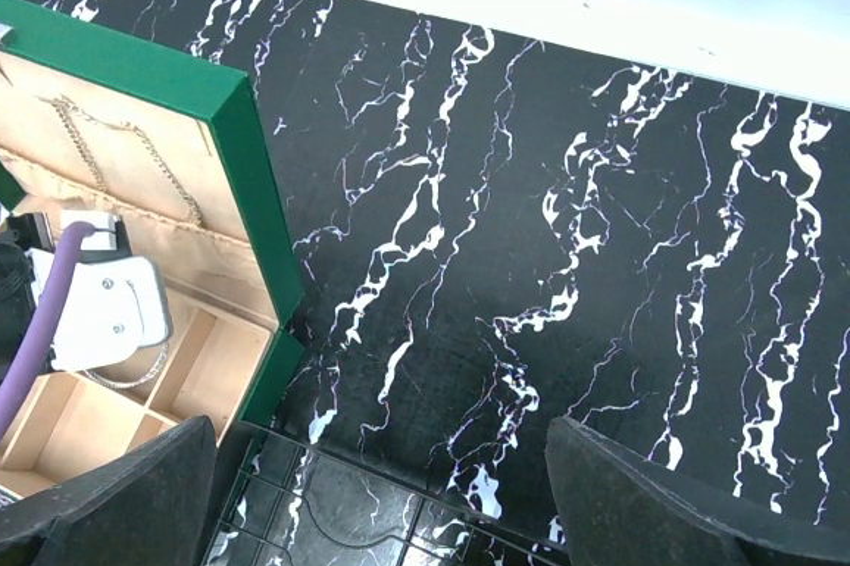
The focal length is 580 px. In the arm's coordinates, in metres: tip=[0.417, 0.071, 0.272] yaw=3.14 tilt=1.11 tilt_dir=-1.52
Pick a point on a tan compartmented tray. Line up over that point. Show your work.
Tan compartmented tray: at (74, 425)
Going straight down, the gripper lands at: (423, 470)
Offset right in the image ≈ -0.261 m
Offset up in the image ≈ 0.036 m
Image right, in the arm's axes = (cos(yaw), sin(yaw)) = (cos(3.14), sin(3.14)) = (-1.000, 0.002)
Image up, in the arm's axes = (-sin(yaw), cos(yaw)) = (-0.002, -1.000)
Move = offset right × image right + offset up × image up = -0.261 × (-1.000, 0.002) + 0.036 × (-0.002, -1.000) = (0.261, -0.037) m
Target = tip + move = (0.417, 0.071) + (0.261, -0.037) = (0.678, 0.034) m
Length of the move = √(0.261² + (-0.037)²) = 0.264 m
Lined up before the move (within 0.02 m)? 0.264 ≥ 0.02, so no
